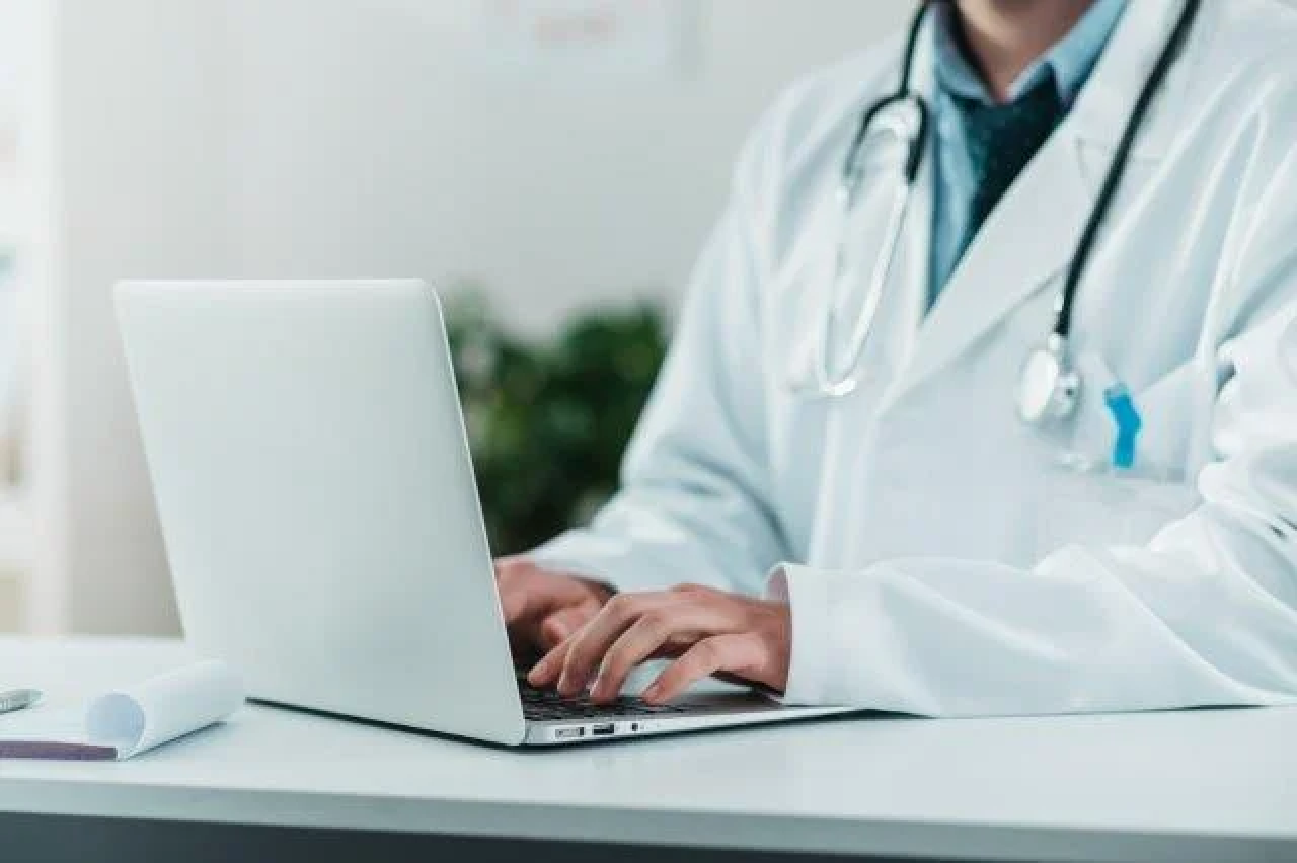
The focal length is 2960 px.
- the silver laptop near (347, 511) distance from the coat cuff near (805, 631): 1 foot
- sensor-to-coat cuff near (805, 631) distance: 6 feet
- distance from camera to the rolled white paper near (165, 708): 6 feet
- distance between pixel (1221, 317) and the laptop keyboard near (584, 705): 2 feet
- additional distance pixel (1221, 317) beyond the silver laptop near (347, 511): 1 foot
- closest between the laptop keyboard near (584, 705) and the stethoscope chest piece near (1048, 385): The laptop keyboard
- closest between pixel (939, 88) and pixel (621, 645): Pixel (621, 645)
